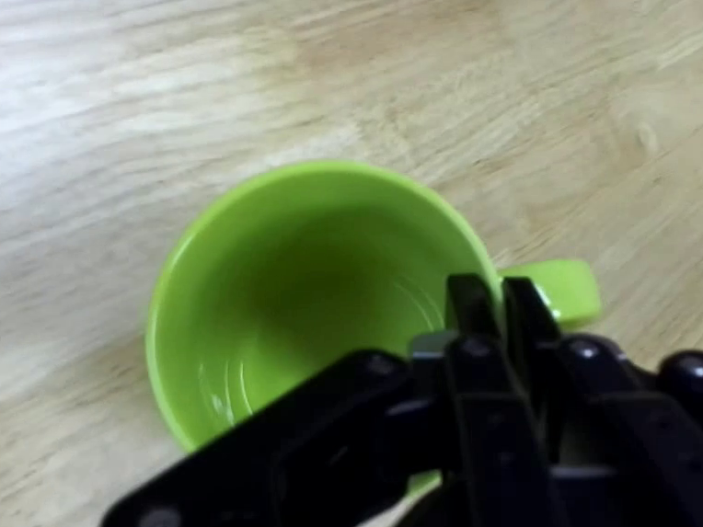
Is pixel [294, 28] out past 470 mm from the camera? Nope.
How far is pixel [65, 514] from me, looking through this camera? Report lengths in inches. 9.7 in.
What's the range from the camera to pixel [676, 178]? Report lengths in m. 0.467 m.
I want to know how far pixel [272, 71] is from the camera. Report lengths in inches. 12.3 in.
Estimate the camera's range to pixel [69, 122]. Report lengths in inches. 10.4 in.
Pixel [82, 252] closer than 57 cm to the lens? Yep.
